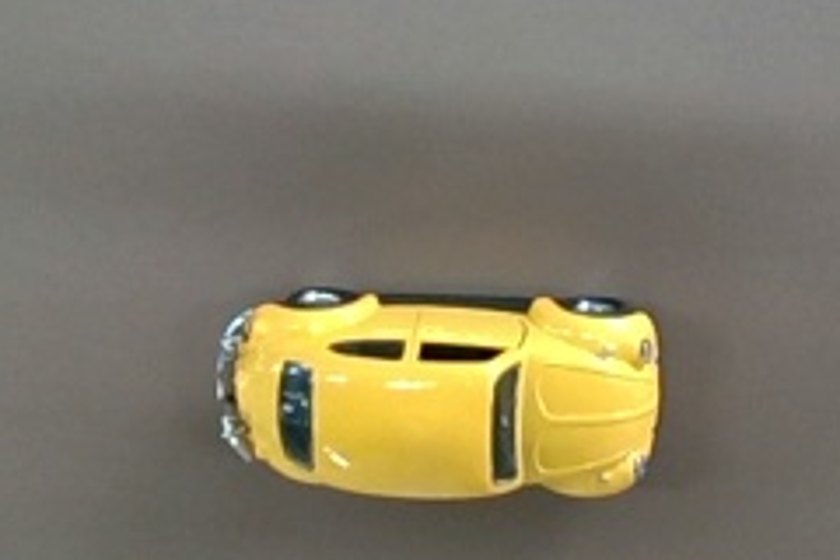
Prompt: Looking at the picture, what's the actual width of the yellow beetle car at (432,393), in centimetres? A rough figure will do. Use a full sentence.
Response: Measured across, the yellow beetle car at (432,393) comes to 5 cm.

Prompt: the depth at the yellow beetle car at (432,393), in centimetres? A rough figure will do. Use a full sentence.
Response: The depth of the yellow beetle car at (432,393) is 32 cm.

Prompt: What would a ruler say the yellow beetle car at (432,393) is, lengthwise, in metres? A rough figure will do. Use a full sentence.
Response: The object referred to as the yellow beetle car at (432,393) is roughly 0.11 m long.

